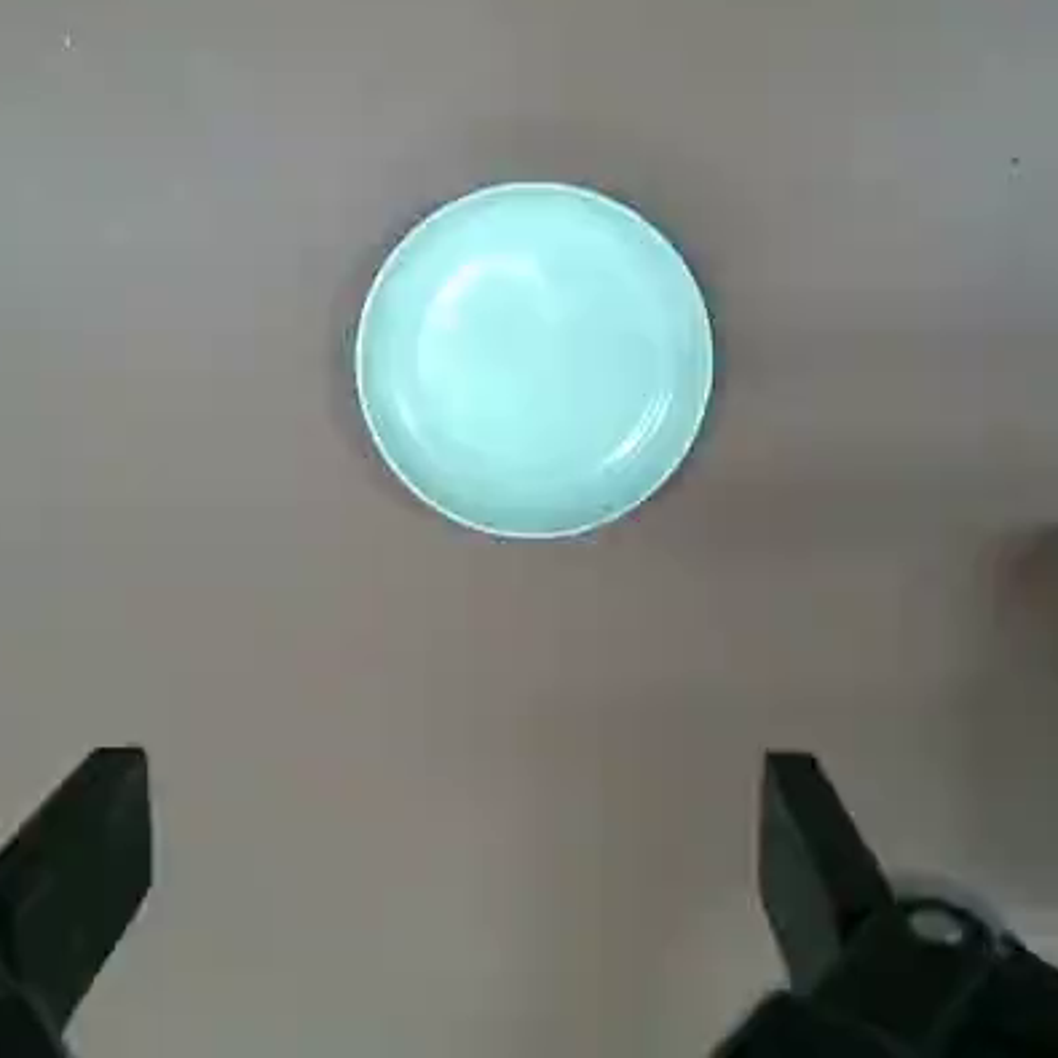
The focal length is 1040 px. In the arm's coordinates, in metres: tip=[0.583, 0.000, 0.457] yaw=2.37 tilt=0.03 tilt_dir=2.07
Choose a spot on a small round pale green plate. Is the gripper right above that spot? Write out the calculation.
Small round pale green plate: pixel (531, 333)
Where the gripper would land: (494, 414)
Offset right in the image ~ 0.022 m
Offset up in the image ~ 0.046 m
Image right, in the arm's axes = (cos(yaw), sin(yaw)) = (cos(2.37), sin(2.37)) = (-0.717, 0.697)
Image up, in the arm's axes = (-sin(yaw), cos(yaw)) = (-0.697, -0.717)
Move = offset right * image right + offset up * image up = 0.022 * (-0.717, 0.697) + 0.046 * (-0.697, -0.717) = (-0.048, -0.018) m
Goal = tip + move = (0.583, 0.000) + (-0.048, -0.018) = (0.535, -0.018) m
Length of the move = sqrt((-0.048)**2 + (-0.018)**2) = 0.051 m
Lined up (within 0.02 m)? 0.051 >= 0.02, so no
